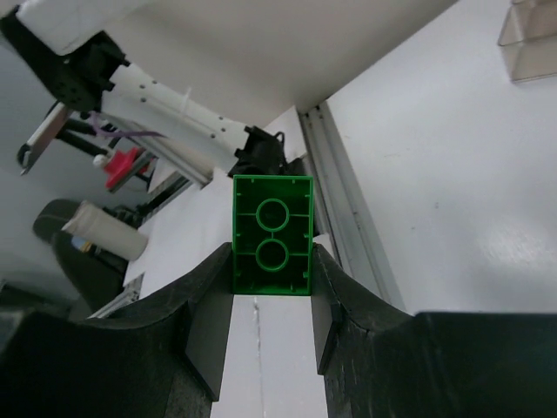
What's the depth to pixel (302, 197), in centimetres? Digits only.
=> 13.8
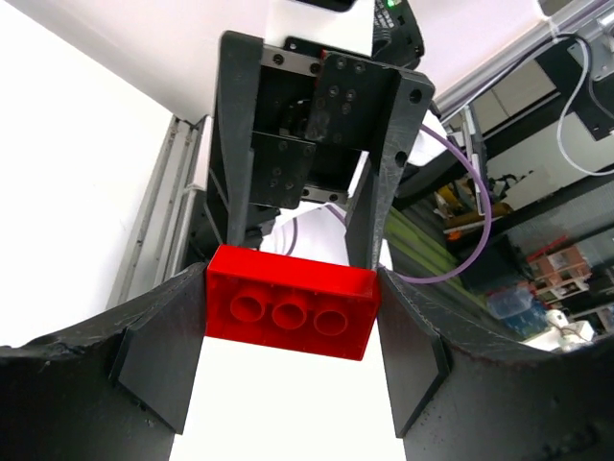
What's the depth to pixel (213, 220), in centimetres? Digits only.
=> 22.4
